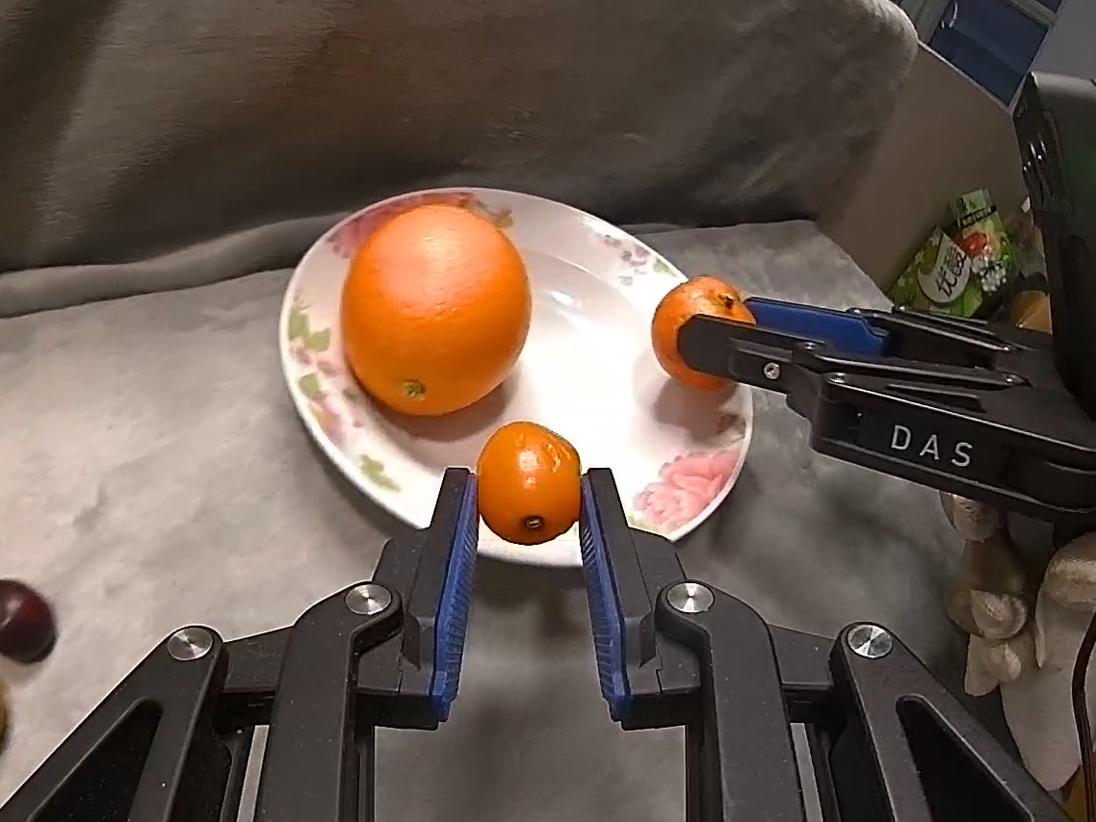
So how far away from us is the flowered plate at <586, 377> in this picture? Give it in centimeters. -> 24.0
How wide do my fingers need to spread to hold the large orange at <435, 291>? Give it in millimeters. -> 60
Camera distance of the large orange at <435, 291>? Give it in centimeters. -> 17.3
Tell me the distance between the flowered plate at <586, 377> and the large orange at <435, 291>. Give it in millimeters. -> 89
